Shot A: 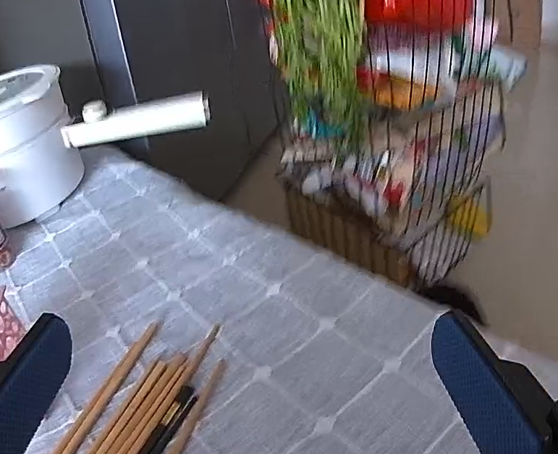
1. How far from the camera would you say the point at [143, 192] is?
59.6cm.
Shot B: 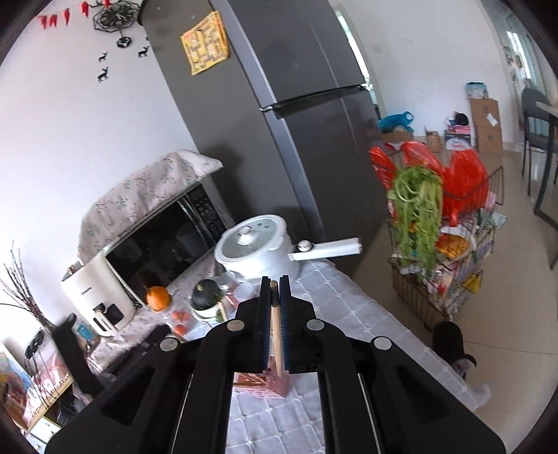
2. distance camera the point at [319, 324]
7.4cm.
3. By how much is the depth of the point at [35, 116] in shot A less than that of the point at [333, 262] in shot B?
38.0cm.
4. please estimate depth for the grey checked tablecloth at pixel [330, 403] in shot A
31.4cm.
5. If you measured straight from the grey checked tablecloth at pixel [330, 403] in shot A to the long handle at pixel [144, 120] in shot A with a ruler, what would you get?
43.1cm.
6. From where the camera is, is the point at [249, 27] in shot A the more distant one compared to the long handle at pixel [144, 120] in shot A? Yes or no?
Yes.
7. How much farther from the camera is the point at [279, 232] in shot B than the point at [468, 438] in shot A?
33.4cm.
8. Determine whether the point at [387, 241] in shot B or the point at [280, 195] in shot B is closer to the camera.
The point at [280, 195] in shot B.
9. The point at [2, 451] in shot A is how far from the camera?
6.7cm.
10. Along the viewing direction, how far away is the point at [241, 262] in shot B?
56.8cm.
